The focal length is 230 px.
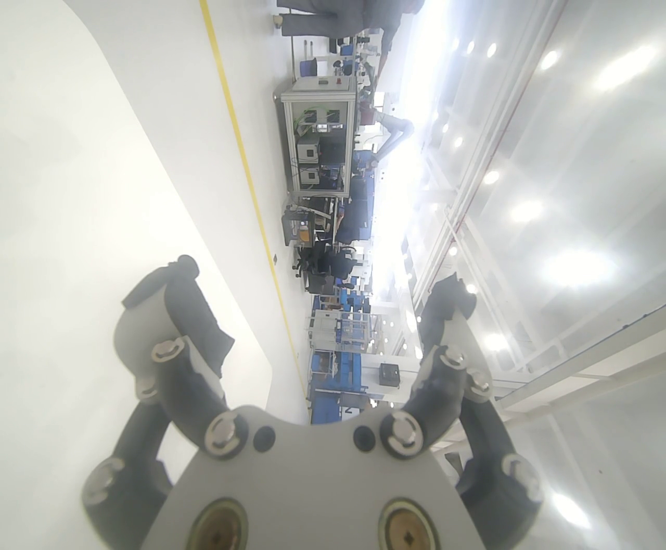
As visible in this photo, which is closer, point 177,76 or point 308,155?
point 177,76

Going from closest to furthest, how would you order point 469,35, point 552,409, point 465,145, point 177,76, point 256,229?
point 177,76 < point 256,229 < point 552,409 < point 469,35 < point 465,145

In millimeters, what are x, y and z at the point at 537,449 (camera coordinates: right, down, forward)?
(3737, 3038, 3993)

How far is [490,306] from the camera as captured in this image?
507.0 cm

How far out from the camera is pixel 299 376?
16.572 ft

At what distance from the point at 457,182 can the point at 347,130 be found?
4.650 meters

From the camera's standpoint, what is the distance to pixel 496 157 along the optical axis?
5200 millimetres

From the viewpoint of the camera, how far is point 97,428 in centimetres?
25.4

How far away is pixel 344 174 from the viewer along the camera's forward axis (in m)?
3.286

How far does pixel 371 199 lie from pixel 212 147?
2755mm

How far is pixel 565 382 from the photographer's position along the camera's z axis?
3.575 m

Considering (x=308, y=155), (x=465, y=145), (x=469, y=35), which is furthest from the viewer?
(x=465, y=145)

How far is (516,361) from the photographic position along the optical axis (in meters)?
4.417

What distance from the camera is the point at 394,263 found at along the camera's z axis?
6.865 meters

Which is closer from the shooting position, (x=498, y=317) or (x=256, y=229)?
(x=256, y=229)

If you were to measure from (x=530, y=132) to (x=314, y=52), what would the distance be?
4.272 m

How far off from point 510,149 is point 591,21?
1824 mm

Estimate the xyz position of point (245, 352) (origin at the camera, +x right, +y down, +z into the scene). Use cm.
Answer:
(-21.2, 22.5, 65.6)

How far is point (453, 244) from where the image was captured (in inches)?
252.22

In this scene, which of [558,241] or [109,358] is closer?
[109,358]

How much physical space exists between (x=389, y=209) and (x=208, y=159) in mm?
5461

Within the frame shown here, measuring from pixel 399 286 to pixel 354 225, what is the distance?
3.785 m

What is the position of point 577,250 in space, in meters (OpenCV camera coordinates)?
(4.083, -0.353, 3.676)
